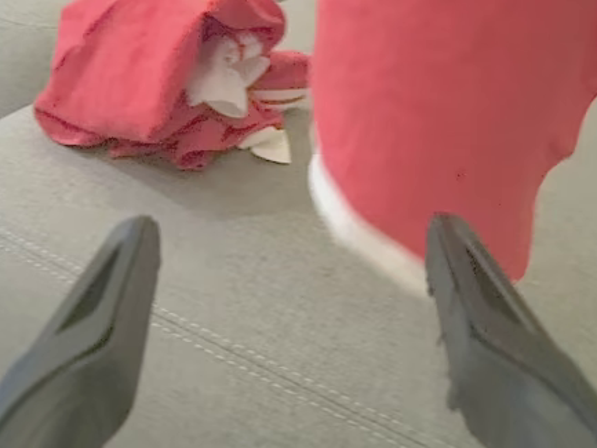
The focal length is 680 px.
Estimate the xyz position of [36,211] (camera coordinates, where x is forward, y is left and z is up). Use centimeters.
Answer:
(42.4, 16.4, 0.9)

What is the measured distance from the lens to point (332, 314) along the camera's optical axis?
359 millimetres

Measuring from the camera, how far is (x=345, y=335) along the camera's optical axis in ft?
1.156

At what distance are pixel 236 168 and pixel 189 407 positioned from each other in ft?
0.509

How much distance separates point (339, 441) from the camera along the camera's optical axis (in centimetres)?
33.2

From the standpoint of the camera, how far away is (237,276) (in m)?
0.377

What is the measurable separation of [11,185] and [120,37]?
0.128 m

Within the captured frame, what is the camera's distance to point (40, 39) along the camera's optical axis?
0.716 meters

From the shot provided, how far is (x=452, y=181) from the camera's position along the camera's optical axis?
201 millimetres

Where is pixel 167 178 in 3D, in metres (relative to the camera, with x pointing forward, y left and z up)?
(0.434, 0.085, 0.030)

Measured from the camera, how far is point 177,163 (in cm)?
43.8

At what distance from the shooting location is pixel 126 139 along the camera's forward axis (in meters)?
0.410

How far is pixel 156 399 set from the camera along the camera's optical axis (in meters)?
0.364

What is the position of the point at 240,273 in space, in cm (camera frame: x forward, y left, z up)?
(37.8, 3.3, -2.7)
